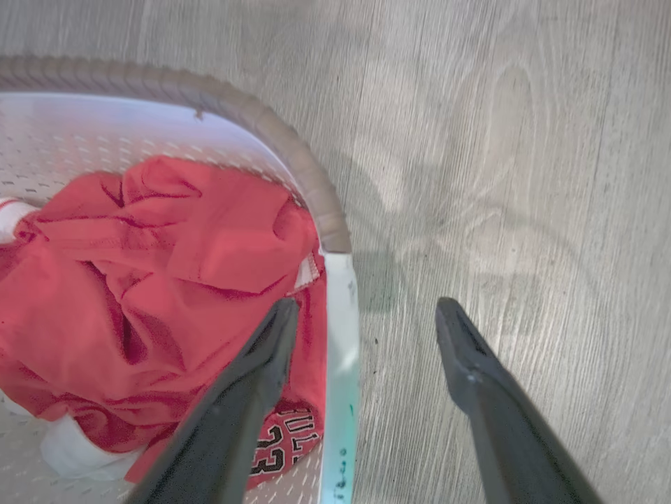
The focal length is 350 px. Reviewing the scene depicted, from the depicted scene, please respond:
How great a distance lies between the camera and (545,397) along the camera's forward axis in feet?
0.82

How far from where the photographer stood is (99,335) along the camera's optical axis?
0.21 meters

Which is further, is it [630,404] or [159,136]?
[630,404]

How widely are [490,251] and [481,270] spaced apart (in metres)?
0.01

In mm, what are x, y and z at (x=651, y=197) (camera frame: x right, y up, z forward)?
(233, 41, 232)

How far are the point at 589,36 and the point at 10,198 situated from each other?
0.42 metres

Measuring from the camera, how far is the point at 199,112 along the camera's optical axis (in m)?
0.12

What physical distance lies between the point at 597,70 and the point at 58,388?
1.398 feet

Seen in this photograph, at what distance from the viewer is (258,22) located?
0.26 meters

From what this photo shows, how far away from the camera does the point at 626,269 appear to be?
0.776 ft

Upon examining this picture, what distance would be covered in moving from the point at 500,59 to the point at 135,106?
0.789 ft

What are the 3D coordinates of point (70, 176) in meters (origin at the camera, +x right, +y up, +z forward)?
(-0.162, 0.046, 0.218)

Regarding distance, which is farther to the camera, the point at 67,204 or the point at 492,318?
the point at 492,318

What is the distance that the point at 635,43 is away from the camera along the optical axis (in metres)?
0.23

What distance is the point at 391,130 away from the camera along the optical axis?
0.25m

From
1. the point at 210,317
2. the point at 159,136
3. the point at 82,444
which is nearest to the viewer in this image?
the point at 159,136

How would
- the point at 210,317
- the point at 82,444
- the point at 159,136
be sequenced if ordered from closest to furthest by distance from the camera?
the point at 159,136, the point at 210,317, the point at 82,444

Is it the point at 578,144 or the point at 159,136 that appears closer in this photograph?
the point at 159,136

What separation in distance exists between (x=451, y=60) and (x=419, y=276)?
0.16m

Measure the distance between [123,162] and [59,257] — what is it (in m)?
0.08

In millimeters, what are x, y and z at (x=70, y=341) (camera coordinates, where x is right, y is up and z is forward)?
(-159, -54, 214)

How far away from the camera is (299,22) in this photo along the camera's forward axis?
257 millimetres

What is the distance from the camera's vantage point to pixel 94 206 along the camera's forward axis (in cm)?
20.8
